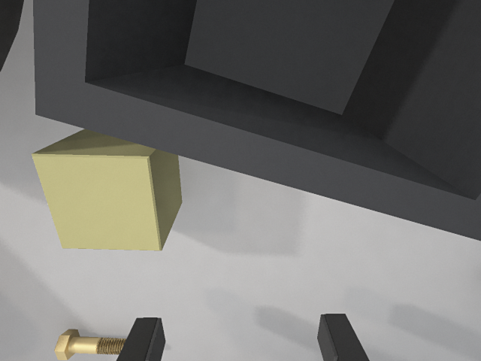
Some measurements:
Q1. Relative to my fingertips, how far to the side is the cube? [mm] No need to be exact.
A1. left: 38

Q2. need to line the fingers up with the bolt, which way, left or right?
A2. left

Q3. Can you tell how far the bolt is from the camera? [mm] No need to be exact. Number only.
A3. 143

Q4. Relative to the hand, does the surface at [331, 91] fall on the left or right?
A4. right

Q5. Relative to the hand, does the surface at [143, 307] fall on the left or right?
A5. left

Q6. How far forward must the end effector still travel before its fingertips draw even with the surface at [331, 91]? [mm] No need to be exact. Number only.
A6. 24

